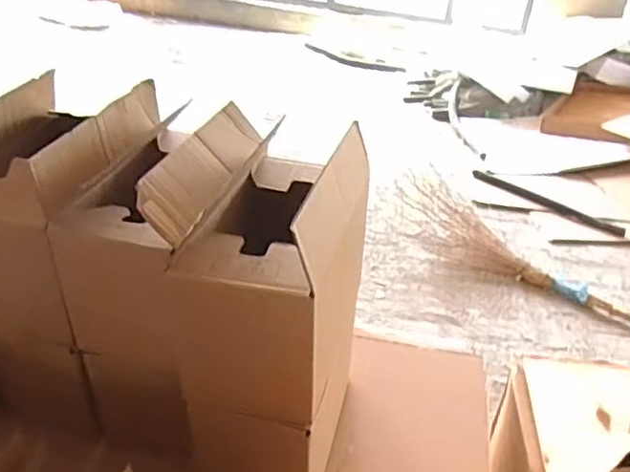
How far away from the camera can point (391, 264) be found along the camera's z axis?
261.6 cm

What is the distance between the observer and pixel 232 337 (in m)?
0.568

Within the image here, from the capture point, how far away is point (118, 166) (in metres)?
0.668

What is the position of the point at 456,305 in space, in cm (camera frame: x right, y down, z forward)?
(54.9, 26.9, 237.3)

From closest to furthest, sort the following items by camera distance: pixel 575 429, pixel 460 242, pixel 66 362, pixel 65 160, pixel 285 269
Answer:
pixel 285 269 → pixel 65 160 → pixel 66 362 → pixel 575 429 → pixel 460 242

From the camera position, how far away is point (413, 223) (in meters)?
2.699

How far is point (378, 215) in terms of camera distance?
2.928m

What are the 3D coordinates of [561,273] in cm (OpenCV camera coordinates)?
(104.3, 16.0, 257.2)

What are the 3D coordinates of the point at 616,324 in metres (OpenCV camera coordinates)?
(1.153, 0.339, 2.320)

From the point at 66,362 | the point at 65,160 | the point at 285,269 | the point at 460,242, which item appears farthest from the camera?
the point at 460,242

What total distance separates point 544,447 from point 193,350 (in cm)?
48.3

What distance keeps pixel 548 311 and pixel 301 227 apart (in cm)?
212.7

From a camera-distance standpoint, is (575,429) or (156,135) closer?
(156,135)

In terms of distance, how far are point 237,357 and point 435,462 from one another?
326mm

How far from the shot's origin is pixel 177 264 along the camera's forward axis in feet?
1.731

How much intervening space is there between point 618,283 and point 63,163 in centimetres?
253.7

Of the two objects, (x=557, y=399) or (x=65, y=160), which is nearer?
(x=65, y=160)

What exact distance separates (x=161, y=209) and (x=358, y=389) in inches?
16.33

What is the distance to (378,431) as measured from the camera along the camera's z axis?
2.602 feet

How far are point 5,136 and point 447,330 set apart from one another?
1806mm

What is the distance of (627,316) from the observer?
7.718ft

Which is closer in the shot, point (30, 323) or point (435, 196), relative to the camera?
point (30, 323)

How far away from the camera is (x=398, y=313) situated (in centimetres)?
232.1
